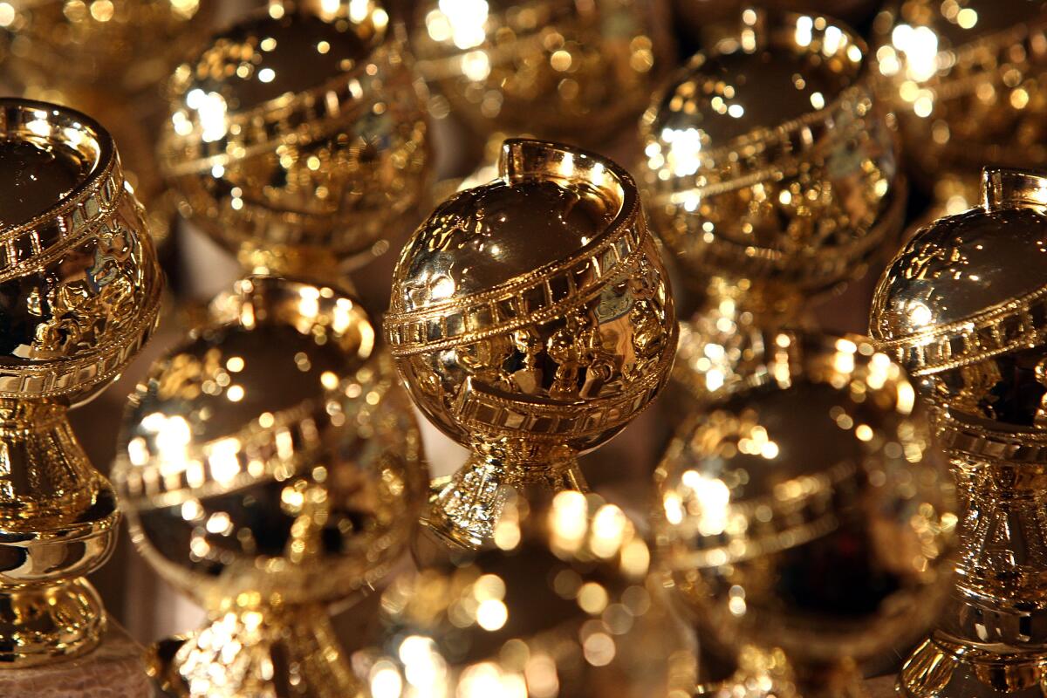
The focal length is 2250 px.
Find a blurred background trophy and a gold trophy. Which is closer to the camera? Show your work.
Blurred background trophy: pixel (768, 185), depth ≈ 74.5 cm
Gold trophy: pixel (529, 325), depth ≈ 61.9 cm
Depths: 61.9 < 74.5
Closer to the camera: gold trophy
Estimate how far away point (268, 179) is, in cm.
77.4
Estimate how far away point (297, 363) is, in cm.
72.6
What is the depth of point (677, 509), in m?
0.70
